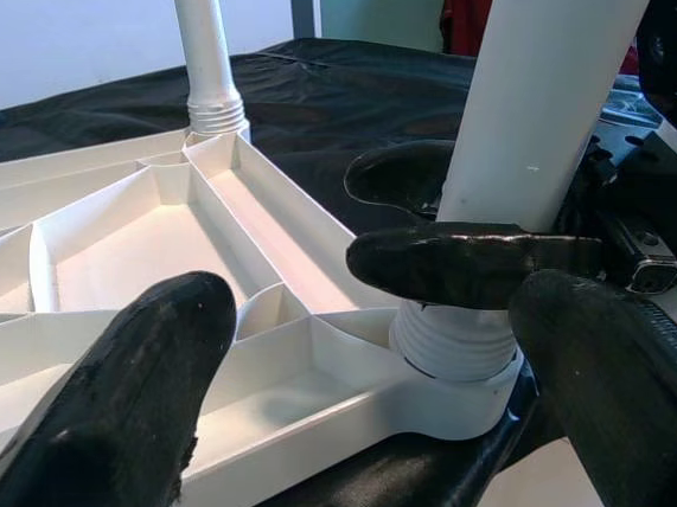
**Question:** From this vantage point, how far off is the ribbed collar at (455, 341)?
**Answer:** 0.179 metres

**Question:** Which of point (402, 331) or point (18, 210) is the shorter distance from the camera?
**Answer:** point (402, 331)

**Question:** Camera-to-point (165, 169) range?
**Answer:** 0.361 metres

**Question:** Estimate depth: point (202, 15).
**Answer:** 0.375 metres

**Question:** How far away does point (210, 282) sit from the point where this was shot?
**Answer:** 0.093 metres

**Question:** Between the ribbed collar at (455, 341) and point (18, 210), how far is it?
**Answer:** 0.322 metres

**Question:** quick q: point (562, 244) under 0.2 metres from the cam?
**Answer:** yep

